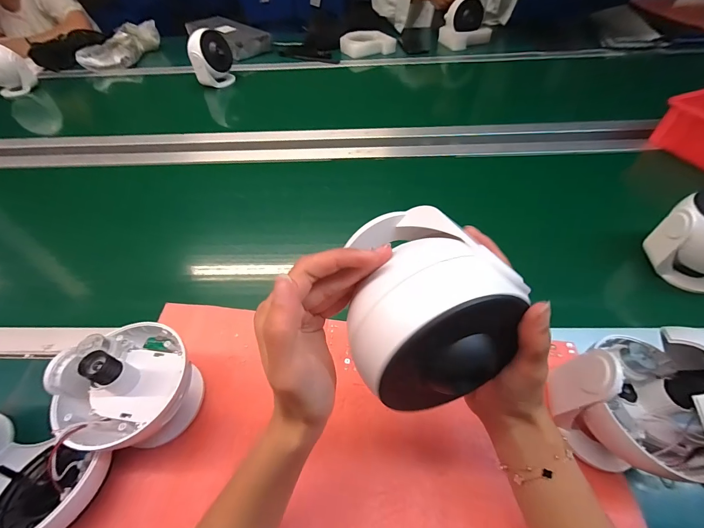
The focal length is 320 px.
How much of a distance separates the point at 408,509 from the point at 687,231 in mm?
474

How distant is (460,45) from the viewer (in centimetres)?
106.6

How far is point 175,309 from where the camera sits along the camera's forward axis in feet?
1.44

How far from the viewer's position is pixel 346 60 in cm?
106.6

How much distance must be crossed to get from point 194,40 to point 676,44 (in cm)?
141.5

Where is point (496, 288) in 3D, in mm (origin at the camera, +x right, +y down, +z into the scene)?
(78, 13, 173)

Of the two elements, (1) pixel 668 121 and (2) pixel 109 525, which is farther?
(1) pixel 668 121

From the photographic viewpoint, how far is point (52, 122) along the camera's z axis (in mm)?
1091

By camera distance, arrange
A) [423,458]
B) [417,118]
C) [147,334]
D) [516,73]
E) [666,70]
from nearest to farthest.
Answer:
1. [423,458]
2. [147,334]
3. [666,70]
4. [516,73]
5. [417,118]

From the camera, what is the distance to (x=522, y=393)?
0.698ft

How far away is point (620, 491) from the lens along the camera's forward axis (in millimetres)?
298

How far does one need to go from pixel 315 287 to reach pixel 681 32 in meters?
1.45

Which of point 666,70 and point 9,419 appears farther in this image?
point 666,70

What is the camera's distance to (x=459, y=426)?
331 millimetres

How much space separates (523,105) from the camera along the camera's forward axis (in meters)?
1.31

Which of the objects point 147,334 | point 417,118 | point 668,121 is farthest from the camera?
point 417,118

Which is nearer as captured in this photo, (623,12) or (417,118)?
(623,12)

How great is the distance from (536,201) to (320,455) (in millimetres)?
732

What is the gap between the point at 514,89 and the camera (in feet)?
4.25

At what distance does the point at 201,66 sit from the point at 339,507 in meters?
1.07

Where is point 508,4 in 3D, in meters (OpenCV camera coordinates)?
(0.554, -0.919, 1.140)

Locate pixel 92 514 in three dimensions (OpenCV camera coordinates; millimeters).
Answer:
(-236, 228, 293)

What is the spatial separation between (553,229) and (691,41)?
863mm
